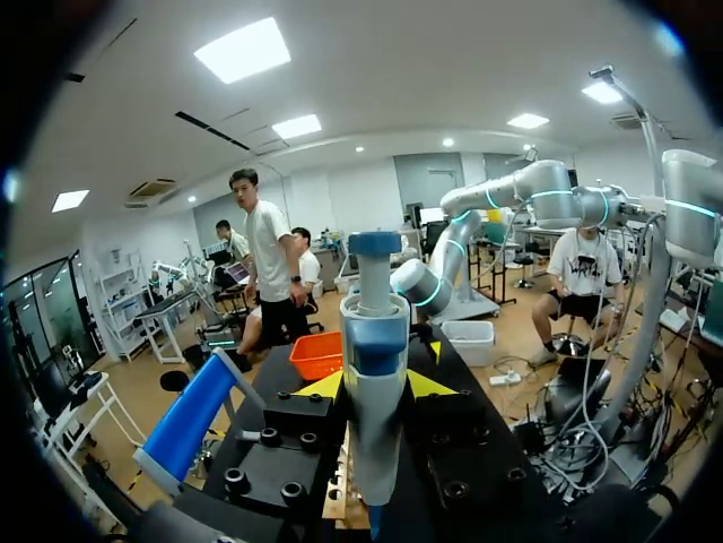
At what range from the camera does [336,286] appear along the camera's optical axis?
4.291m

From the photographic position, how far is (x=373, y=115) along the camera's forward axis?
282.2cm

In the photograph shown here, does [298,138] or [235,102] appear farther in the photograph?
[298,138]

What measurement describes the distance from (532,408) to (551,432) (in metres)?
0.333

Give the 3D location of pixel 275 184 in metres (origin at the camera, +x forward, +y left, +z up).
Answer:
(4.978, 2.304, 2.311)

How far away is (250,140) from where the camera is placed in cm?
262.6

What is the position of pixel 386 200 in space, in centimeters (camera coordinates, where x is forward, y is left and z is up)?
(530.2, -31.9, 189.7)

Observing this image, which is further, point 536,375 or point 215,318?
point 215,318

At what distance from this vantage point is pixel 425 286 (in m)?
0.626

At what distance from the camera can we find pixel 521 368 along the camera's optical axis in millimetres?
1514

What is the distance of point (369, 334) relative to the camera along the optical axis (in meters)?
0.079

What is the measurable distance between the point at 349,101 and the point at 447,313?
2713 mm

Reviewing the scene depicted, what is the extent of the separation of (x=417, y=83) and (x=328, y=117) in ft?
4.195

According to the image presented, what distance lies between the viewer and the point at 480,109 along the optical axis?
2606 millimetres

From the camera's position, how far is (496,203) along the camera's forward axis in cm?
64.7

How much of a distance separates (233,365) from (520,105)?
4110 mm

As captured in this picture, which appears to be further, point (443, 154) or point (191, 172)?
point (443, 154)

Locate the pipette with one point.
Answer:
[373,372]
